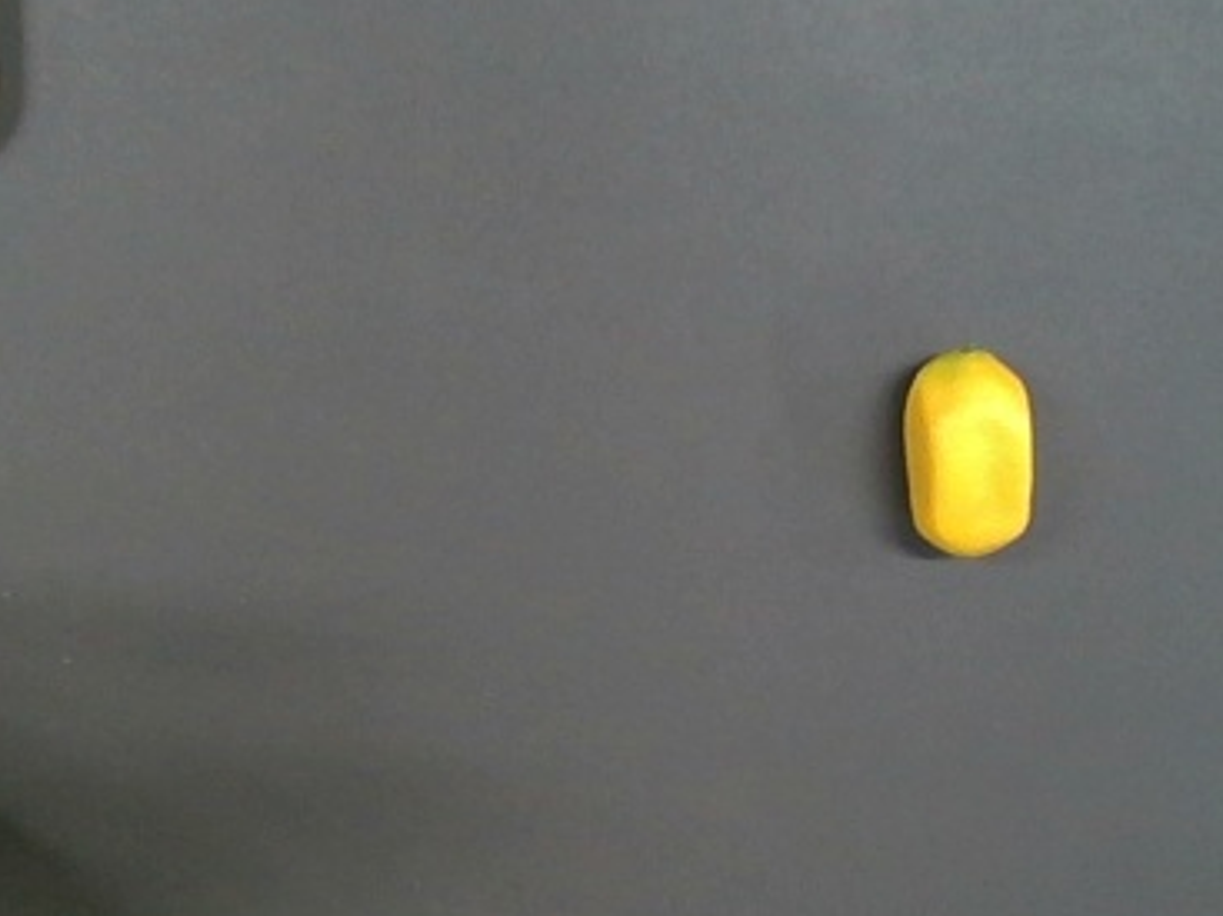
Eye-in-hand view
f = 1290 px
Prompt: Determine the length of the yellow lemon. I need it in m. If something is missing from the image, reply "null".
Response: 0.081

